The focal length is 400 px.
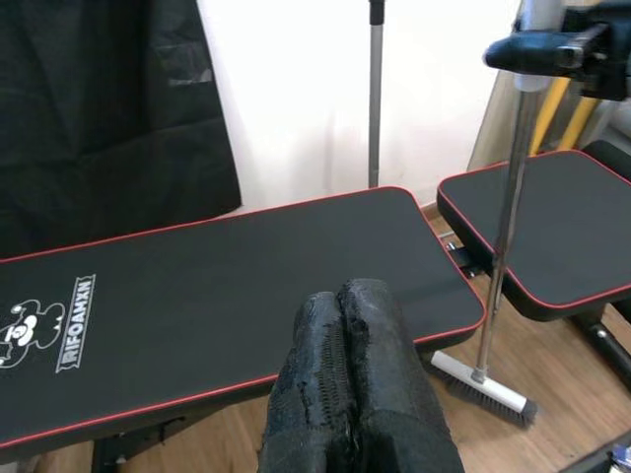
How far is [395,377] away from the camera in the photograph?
65 millimetres

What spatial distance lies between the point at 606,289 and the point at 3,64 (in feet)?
2.650

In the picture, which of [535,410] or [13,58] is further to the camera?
[535,410]

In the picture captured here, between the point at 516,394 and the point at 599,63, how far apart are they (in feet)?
2.458

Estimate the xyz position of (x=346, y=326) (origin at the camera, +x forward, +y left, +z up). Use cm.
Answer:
(8.0, -0.5, -1.8)

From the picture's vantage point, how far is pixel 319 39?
0.730 m

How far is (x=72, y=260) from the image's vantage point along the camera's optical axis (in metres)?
0.547

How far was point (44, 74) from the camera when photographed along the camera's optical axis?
51.2 centimetres

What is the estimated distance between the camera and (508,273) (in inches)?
21.26

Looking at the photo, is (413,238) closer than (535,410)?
Yes

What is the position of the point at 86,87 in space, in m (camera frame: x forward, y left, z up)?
(0.542, 0.319, 0.201)

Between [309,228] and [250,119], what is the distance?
300mm

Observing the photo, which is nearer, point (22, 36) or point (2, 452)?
point (2, 452)

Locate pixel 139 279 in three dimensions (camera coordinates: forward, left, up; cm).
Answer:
(52.2, 23.6, -5.9)

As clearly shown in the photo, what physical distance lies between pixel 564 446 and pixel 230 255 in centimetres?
78.7

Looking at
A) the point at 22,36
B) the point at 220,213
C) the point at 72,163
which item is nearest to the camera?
the point at 22,36

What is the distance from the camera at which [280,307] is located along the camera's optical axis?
48.9 cm

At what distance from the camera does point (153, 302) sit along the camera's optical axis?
0.497 m

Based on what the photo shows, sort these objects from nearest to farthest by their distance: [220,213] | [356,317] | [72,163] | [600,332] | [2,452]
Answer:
[356,317] < [2,452] < [72,163] < [220,213] < [600,332]

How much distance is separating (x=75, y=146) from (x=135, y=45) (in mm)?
170

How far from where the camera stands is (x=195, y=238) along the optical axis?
0.571 m

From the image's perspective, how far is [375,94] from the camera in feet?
2.413

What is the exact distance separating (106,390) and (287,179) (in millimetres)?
575
